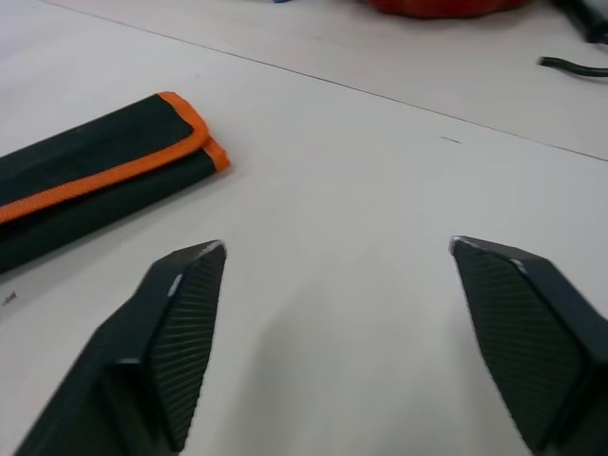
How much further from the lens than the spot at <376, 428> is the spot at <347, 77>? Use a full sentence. The depth gap between the spot at <376, 428> and the farther spot at <347, 77> is 0.153 meters.
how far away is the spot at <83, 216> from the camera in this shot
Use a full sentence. The photo places the spot at <83, 216> at a depth of 0.169 meters.
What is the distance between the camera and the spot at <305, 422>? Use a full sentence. The spot at <305, 422> has a depth from the camera of 0.105 meters.
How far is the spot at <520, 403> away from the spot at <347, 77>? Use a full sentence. The distance separating the spot at <520, 403> and the spot at <347, 77> is roughly 0.229 meters.
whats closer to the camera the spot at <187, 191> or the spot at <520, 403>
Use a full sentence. In this photo, of the spot at <187, 191> and the spot at <520, 403>, the one closer to the camera is the spot at <520, 403>.
